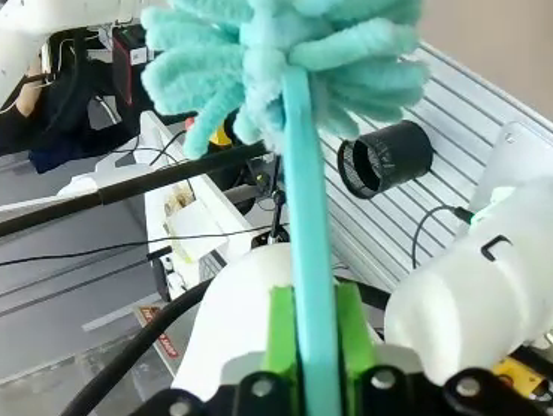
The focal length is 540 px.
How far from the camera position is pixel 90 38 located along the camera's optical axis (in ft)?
8.431

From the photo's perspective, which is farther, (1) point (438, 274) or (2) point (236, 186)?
(2) point (236, 186)

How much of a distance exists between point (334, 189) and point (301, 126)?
2.434 ft

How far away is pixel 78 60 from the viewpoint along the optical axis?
2532 millimetres

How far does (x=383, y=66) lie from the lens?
0.158 m

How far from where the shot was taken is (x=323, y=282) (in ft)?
0.448

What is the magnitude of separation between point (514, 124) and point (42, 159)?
111.63 inches

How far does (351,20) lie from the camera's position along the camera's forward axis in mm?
152

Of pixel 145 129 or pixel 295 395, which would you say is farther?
pixel 145 129

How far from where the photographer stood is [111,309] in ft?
10.273

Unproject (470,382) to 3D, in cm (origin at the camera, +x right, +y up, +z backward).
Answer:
(4.4, -4.0, -11.4)

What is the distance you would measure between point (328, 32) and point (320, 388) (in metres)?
0.101

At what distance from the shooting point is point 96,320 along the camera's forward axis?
3.037 meters

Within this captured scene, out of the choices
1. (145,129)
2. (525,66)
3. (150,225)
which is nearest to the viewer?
(525,66)

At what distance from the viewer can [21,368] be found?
267.9 cm

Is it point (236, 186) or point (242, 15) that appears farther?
point (236, 186)

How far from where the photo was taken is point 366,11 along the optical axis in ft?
0.493

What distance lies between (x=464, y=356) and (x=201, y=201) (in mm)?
763

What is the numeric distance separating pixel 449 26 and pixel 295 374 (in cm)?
38.3

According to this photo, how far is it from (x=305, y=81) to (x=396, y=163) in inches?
20.83

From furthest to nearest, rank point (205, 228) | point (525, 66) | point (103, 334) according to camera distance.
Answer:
point (103, 334), point (205, 228), point (525, 66)

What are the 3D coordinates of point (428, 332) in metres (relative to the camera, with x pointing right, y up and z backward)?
(0.119, -0.100, -0.407)

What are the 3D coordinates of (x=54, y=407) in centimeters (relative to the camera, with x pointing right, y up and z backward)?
(-117.3, -106.7, -255.8)
